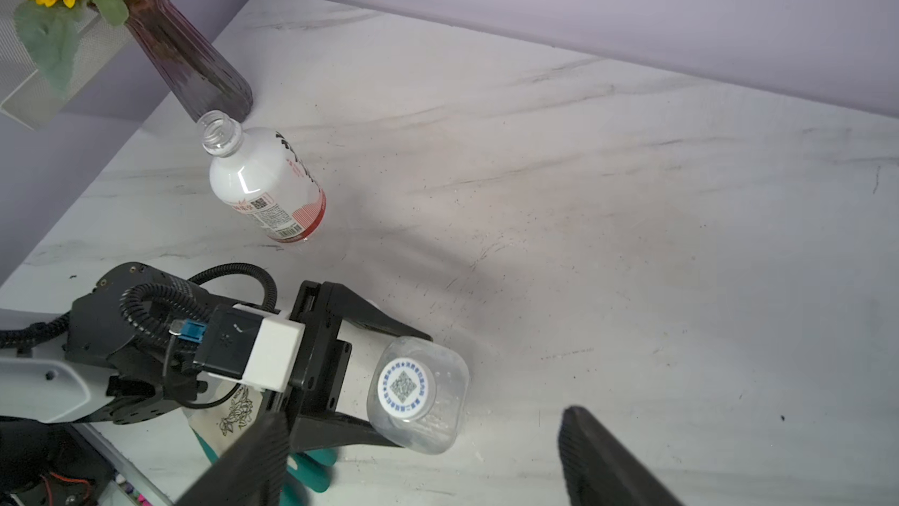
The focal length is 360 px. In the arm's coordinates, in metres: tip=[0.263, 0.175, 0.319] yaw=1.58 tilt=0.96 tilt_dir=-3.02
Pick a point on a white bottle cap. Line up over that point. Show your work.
White bottle cap: at (406, 387)
Where the gripper would land: (470, 428)
Gap right in the picture: about -0.026 m
Gap up in the picture: about 0.018 m
Picture right, in the arm's axes = (cos(yaw), sin(yaw)) = (cos(1.58), sin(1.58)) = (-0.009, 1.000)
Picture up, in the arm's axes = (-sin(yaw), cos(yaw)) = (-1.000, -0.009)
Move = gap right * picture right + gap up * picture up = -0.026 * (-0.009, 1.000) + 0.018 * (-1.000, -0.009) = (-0.018, -0.026) m
Goal = tip + move = (0.263, 0.175) + (-0.018, -0.026) = (0.245, 0.149) m
Distance to move = sqrt((-0.018)^2 + (-0.026)^2) = 0.032 m
Lined up to begin with (within 0.02 m)? 0.032 >= 0.02, so no
